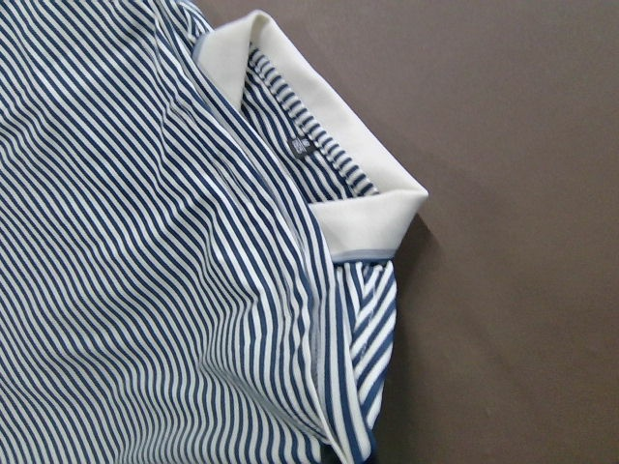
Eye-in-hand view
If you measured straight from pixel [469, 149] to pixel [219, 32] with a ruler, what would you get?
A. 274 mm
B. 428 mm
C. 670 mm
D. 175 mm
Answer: D.
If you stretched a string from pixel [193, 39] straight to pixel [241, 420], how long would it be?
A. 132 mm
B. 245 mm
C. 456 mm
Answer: B.
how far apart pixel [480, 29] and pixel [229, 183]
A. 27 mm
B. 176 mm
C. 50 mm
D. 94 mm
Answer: B.
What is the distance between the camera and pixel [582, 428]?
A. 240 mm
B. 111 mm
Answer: A.
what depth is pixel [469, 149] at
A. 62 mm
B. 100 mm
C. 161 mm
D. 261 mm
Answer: D.
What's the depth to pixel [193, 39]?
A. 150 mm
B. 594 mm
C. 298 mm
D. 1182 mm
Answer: C.
